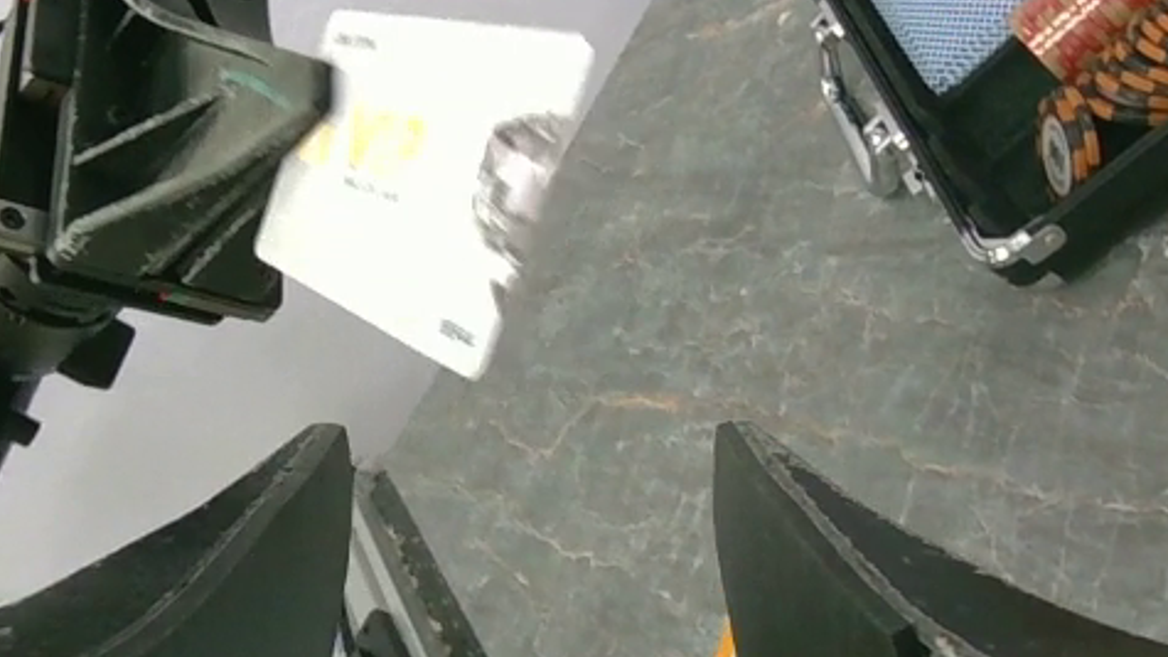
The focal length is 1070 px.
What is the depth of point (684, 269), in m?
0.57
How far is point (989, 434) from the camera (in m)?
0.36
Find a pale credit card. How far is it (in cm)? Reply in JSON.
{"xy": [404, 212], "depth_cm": 18.4}
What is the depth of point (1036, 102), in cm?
38.3
